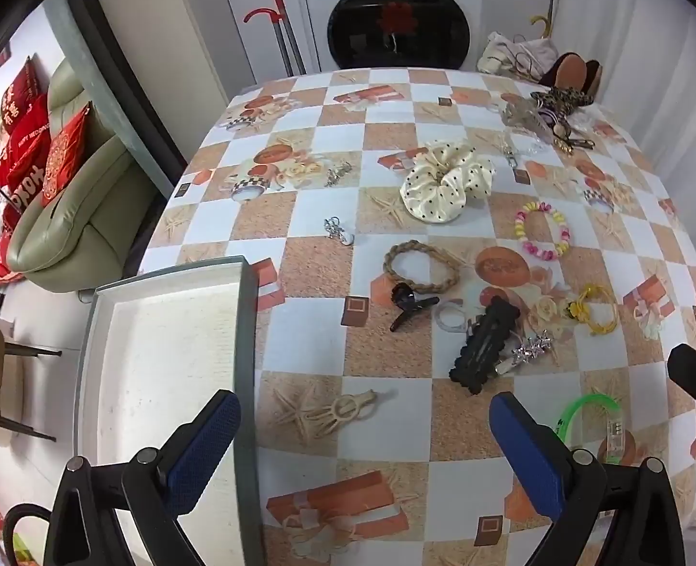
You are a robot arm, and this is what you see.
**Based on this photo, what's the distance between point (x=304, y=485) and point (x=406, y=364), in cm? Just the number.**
12.1

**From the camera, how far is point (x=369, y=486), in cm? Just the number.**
17.5

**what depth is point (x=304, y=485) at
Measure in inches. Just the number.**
7.1

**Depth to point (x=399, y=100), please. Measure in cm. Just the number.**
38.2

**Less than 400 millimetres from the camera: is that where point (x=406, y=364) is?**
yes

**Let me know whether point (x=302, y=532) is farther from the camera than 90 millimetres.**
yes

